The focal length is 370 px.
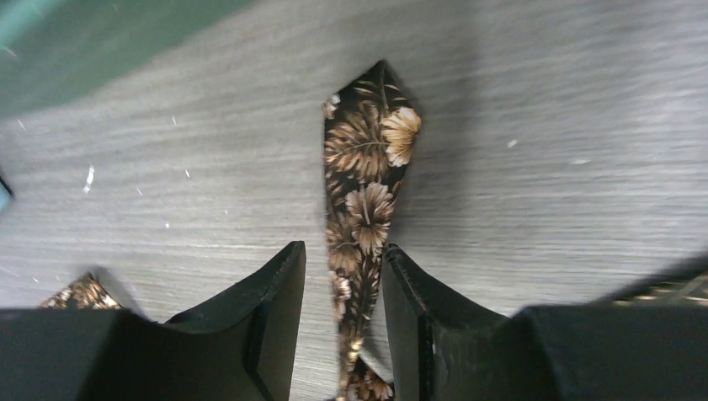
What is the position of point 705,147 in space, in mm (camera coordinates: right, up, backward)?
(101, 15, -105)

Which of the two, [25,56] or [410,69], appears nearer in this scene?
[410,69]

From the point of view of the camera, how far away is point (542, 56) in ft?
0.36

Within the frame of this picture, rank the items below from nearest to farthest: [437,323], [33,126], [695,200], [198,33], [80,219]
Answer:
[437,323] → [695,200] → [198,33] → [33,126] → [80,219]

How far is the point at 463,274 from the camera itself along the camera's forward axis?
0.15 m

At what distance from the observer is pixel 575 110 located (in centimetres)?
11.3

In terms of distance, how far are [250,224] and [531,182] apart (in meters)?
0.13

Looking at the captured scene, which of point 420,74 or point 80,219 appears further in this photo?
point 80,219

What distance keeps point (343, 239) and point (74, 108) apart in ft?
0.55

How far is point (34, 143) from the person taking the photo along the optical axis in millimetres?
223

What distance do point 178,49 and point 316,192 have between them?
0.282ft

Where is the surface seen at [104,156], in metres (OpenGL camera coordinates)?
(-0.142, 0.025, -0.204)

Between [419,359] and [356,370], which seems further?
[356,370]

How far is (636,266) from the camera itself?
0.12m

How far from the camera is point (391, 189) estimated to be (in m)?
0.14

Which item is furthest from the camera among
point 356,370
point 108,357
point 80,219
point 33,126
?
point 80,219

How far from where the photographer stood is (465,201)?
0.452ft

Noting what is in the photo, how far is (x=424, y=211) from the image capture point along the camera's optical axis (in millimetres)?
146

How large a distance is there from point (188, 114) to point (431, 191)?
0.384 ft

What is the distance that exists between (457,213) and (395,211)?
25 mm

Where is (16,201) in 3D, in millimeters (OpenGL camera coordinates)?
(-248, -1, -260)

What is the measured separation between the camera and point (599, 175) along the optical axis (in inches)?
4.64

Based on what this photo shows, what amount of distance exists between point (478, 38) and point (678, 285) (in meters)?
0.10
